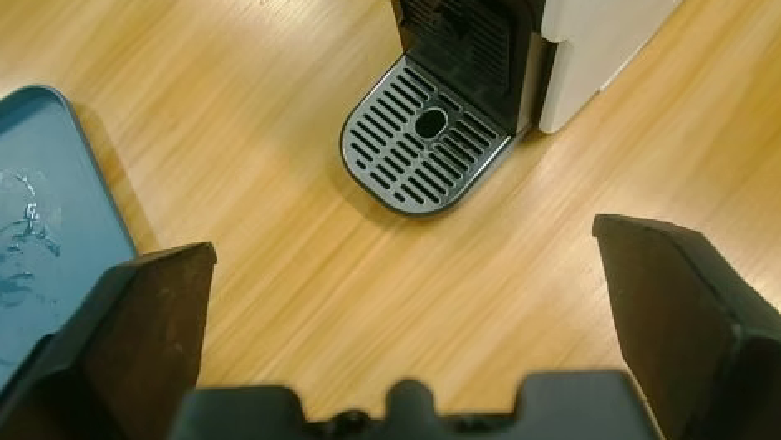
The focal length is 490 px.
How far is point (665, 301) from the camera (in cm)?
9.1
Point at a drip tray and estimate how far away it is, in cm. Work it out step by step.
Pixel: (418, 143)
Opposite edges: (364, 100), (468, 187)
Size in the image = sqrt((468 - 364)^2 + (187 - 100)^2) = 136 px
True size: about 8.2 cm
Distance = focal length * true size / size in the image = 490 * 8.2 / 136 = 29.5 cm
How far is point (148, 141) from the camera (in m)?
0.335
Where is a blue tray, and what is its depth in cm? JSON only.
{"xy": [2, 226], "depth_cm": 33.8}
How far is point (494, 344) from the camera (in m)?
0.277
